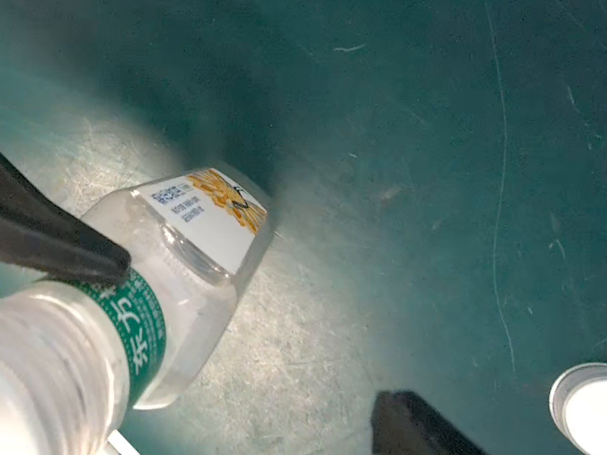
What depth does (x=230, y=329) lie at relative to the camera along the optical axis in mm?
301

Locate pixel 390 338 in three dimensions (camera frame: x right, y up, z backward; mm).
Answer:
(41, -53, -301)

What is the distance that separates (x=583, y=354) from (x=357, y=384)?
10.4 centimetres

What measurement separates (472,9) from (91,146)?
214 millimetres

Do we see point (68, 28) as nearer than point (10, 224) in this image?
No

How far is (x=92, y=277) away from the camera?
0.119 meters

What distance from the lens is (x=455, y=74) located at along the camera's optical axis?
274 millimetres

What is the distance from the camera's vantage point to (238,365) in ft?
1.002

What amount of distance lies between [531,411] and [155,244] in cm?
22.5

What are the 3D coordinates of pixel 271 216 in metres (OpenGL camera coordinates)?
(-0.019, 0.006, -0.288)

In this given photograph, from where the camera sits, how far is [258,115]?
0.277 metres

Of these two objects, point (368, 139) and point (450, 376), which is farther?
point (450, 376)

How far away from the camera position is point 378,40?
270 millimetres

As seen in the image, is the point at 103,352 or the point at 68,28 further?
the point at 68,28

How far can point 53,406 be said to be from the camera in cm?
8.9

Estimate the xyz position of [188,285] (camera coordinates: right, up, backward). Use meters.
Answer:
(-0.037, -0.018, -0.161)

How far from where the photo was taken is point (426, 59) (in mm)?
273

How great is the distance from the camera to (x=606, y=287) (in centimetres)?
29.5

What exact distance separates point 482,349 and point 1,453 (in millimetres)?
257

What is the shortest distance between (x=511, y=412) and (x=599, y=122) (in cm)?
13.8

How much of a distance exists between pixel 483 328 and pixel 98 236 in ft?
0.736
